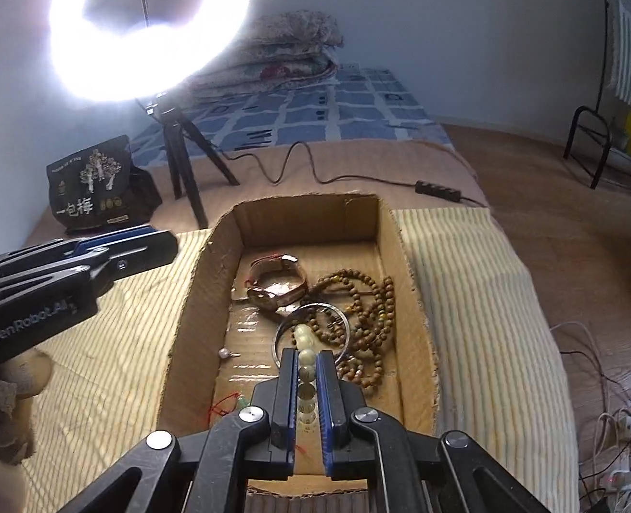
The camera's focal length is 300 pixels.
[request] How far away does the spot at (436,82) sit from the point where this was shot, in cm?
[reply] 133.0
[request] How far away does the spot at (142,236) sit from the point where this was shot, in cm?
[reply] 13.5
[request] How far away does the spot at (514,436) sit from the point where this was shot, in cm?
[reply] 17.1
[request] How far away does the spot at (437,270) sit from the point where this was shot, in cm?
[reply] 29.9
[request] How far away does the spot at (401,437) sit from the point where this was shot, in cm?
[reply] 6.7
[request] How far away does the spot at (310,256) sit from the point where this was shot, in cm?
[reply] 32.4
